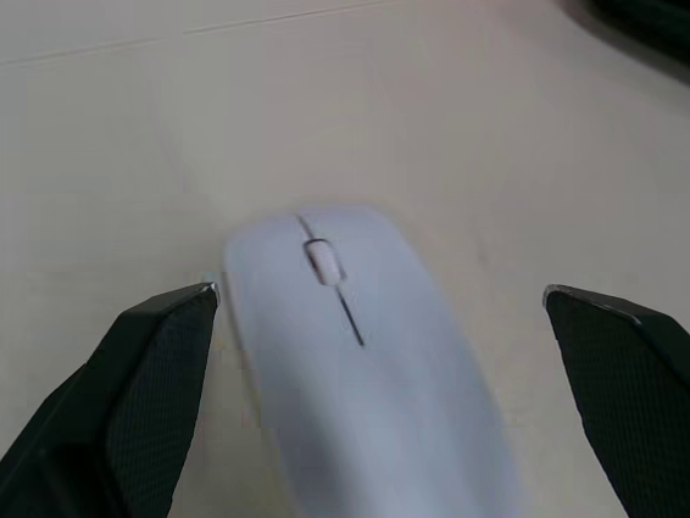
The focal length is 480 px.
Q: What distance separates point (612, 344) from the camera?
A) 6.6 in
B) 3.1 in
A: B
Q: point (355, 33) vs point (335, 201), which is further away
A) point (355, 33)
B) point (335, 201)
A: A
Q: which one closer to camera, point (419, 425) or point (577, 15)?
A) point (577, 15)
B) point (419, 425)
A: B
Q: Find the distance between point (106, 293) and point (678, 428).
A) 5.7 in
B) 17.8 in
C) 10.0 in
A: A
